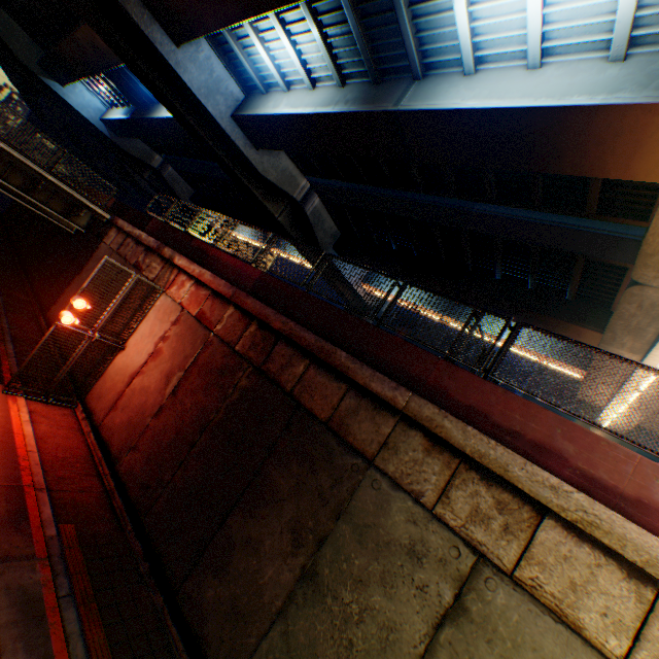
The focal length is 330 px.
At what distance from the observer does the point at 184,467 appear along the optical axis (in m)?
7.99

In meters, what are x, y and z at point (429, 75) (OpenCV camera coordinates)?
(3.20, -8.09, 10.51)

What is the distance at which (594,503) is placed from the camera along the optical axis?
165 inches

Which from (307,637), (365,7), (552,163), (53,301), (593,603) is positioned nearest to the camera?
(593,603)

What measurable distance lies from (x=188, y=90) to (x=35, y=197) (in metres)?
9.49

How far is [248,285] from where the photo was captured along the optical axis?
10.0m

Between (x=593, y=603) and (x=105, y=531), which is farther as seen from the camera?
(x=105, y=531)

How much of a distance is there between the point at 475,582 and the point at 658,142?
9565mm

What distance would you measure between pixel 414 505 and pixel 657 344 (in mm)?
11174

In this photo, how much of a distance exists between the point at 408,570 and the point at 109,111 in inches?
1721

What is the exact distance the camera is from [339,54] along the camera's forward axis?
39.3 feet

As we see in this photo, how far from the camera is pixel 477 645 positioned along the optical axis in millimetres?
4305

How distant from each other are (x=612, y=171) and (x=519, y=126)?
8.40 ft

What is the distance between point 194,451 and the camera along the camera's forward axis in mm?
8062

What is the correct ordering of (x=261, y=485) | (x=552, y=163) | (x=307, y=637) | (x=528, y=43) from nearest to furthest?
1. (x=307, y=637)
2. (x=261, y=485)
3. (x=528, y=43)
4. (x=552, y=163)

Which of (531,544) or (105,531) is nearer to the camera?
(531,544)

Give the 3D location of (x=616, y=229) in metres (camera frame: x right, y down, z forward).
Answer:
(11.51, -4.03, 13.23)

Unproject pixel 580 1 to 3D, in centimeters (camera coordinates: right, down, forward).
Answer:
(545, -713, 717)

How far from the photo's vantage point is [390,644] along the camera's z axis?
473cm

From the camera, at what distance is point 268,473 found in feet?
22.5

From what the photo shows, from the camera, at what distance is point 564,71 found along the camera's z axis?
26.4ft

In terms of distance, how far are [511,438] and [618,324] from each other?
11.4 m

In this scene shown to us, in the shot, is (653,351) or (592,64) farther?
(653,351)
